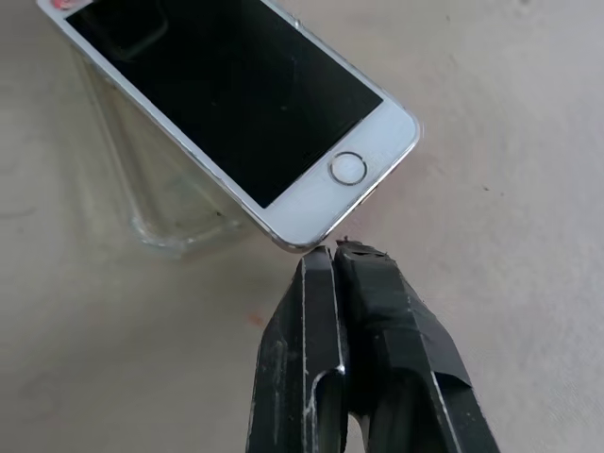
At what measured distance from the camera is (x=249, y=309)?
0.346 feet

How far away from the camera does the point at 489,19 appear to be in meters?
0.151

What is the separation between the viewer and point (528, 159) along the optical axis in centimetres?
13.0

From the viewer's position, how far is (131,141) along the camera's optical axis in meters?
0.125

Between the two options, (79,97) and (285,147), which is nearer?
(285,147)

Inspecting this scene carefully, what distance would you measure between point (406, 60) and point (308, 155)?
6.7 centimetres

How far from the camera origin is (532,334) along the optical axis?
0.360ft

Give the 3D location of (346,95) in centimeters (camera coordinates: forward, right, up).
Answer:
(11.2, 1.5, 3.9)

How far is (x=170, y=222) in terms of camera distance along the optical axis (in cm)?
11.6

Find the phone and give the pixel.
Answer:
(255,113)

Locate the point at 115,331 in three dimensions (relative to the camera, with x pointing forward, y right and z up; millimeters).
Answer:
(105, -51, -30)

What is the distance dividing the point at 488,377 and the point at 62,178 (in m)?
0.144

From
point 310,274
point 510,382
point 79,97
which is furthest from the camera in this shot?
point 79,97

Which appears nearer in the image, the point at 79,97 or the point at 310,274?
the point at 310,274

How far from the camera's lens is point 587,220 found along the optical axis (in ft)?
0.403

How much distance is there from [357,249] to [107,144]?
0.299 feet

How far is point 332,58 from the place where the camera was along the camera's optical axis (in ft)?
0.378

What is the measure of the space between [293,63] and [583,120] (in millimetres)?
110
